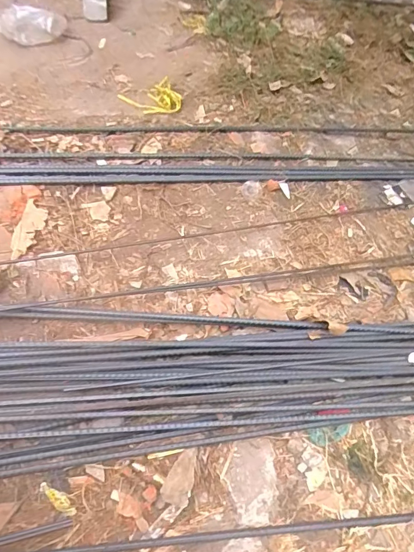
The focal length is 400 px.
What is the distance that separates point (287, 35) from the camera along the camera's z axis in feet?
4.635

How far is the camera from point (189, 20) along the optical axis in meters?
1.314

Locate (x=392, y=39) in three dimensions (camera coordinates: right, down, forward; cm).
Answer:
(69.3, -88.2, 156.1)

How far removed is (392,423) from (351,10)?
5.335 feet

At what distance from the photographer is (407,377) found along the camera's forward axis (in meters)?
0.710

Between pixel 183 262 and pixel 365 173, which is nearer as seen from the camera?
pixel 183 262

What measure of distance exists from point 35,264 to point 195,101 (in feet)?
2.062

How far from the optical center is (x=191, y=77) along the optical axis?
1119 mm

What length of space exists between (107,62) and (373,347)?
940mm

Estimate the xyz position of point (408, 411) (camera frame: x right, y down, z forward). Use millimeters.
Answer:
(347, 236, 690)

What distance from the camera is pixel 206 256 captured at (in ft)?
2.726

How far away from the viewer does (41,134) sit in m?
0.870

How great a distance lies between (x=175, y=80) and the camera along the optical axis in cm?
109.6

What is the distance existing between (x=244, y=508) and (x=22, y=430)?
1.126 feet

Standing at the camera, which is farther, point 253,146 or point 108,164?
point 253,146

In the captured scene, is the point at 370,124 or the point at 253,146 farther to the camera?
the point at 370,124

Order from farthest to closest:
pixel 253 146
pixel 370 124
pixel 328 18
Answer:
pixel 328 18, pixel 370 124, pixel 253 146

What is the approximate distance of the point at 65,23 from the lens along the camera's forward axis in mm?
1046

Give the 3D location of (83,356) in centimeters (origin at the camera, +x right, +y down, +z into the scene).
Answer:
(-19.3, 12.7, 61.8)

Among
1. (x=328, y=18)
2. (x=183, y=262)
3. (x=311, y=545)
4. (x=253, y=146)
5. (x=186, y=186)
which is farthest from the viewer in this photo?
(x=328, y=18)

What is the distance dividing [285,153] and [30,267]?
662mm

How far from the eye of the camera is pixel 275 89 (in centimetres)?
116.5

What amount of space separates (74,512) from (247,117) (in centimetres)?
95.6
